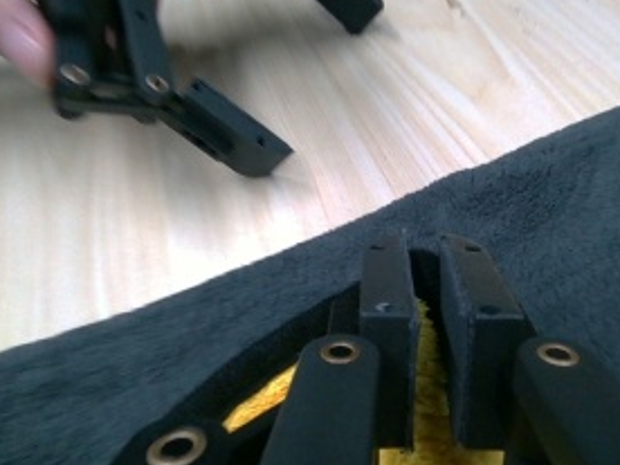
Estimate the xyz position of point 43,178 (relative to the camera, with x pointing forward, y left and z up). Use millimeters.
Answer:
(226, 113, 23)

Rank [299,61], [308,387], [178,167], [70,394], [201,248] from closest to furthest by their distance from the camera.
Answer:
[308,387], [70,394], [201,248], [178,167], [299,61]

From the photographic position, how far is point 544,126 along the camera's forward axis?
17.8 cm

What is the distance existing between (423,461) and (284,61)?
201mm

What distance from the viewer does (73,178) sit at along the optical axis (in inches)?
8.72

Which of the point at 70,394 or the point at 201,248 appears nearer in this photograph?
the point at 70,394

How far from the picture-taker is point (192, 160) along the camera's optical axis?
212 mm

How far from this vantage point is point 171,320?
0.149 m

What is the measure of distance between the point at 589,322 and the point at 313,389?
3.89 inches

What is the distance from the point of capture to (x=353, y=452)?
0.051 meters

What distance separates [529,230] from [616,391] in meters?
0.096

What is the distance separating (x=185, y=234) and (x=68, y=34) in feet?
0.240

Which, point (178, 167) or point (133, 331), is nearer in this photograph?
point (133, 331)

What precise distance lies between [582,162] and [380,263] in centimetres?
10.1

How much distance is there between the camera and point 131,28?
0.540 feet

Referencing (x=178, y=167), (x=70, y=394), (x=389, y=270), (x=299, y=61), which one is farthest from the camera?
(x=299, y=61)

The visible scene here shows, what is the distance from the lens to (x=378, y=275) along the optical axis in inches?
3.40

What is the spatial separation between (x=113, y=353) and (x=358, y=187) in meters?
0.097

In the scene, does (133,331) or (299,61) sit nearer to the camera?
(133,331)

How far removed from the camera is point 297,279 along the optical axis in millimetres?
141

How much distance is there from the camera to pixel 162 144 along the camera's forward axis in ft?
0.728

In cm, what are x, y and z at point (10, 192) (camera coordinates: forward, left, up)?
(22.5, 12.6, 1.7)

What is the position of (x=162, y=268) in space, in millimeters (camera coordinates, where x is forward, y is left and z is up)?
(180, 51, -13)
